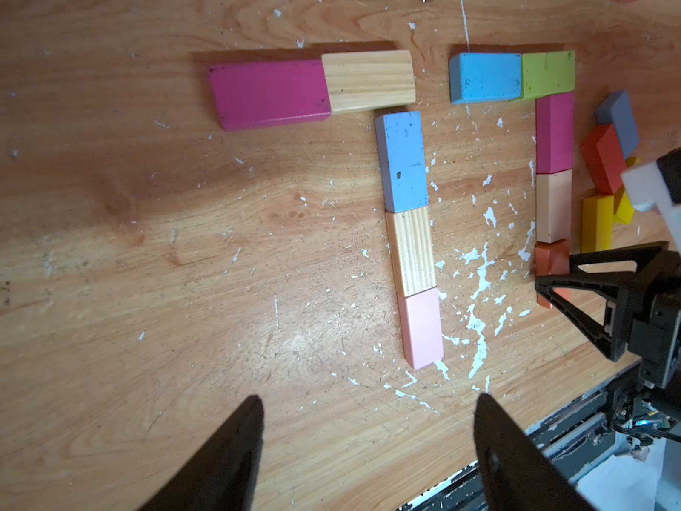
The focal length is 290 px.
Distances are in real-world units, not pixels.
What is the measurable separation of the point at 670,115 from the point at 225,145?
470 mm

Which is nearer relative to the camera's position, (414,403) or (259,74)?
(259,74)

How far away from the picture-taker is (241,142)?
6.74 inches

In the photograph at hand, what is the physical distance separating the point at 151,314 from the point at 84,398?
5.4 centimetres

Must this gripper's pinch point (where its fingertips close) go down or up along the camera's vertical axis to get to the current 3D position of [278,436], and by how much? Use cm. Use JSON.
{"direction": "down", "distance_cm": 7.5}

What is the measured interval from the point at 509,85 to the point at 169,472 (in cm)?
34.3

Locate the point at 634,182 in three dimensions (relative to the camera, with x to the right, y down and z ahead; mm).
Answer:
(223, -52, 193)

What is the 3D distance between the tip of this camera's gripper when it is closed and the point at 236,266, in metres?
0.122

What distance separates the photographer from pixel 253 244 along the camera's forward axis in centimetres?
18.4

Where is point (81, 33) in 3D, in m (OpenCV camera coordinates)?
(-0.119, -0.097, 0.143)

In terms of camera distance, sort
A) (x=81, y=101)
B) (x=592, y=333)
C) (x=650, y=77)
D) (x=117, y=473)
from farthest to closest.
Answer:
(x=650, y=77) → (x=592, y=333) → (x=117, y=473) → (x=81, y=101)

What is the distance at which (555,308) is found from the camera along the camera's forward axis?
0.288 metres

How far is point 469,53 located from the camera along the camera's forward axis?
188mm

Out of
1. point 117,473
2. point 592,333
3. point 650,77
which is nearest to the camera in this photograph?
point 117,473

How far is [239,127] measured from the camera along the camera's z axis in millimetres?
161

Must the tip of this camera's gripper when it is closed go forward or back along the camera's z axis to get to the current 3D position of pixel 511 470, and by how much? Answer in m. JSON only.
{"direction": "back", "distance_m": 0.028}

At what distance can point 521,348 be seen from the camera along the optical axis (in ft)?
0.925

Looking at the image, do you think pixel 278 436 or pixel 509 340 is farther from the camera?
pixel 509 340

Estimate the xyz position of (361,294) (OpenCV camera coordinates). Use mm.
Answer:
(17, 27, 214)

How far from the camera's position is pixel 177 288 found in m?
0.177

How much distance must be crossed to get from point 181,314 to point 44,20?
14.3 centimetres

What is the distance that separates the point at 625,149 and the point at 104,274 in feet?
1.429

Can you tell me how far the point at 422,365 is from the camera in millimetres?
227

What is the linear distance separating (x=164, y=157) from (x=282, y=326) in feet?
0.380

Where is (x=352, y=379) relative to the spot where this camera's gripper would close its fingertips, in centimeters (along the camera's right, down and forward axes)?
(0.0, 4.3, 13.0)

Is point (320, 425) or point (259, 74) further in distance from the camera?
point (320, 425)

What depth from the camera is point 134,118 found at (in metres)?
0.155
